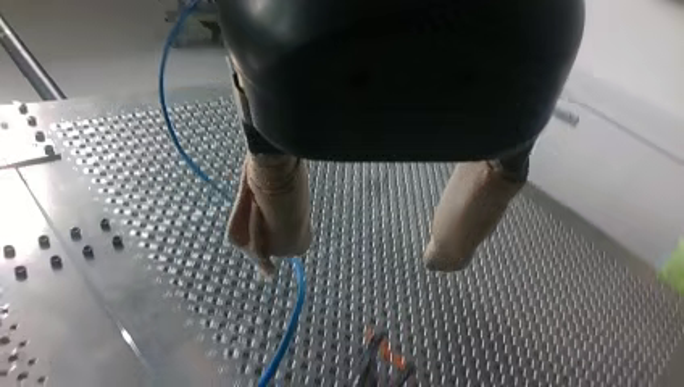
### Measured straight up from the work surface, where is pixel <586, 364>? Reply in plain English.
It's 0.0 cm up.

